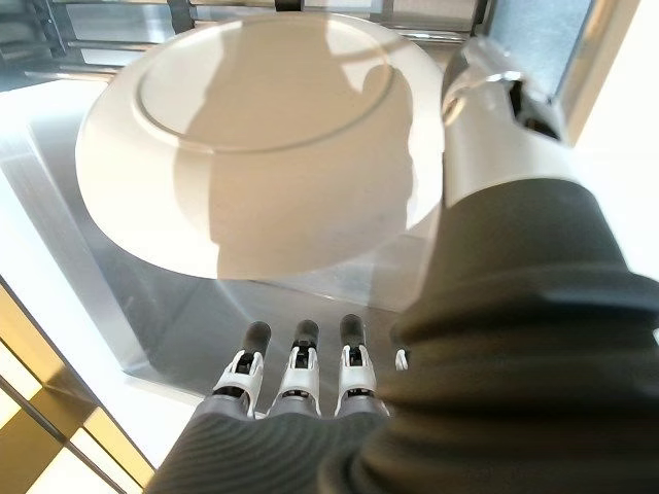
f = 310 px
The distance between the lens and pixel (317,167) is 10.8 cm.
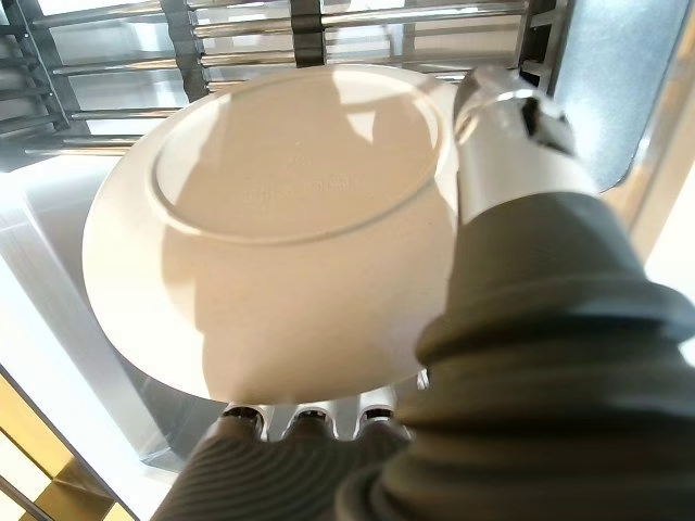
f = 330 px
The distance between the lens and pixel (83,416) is 38.6 cm.
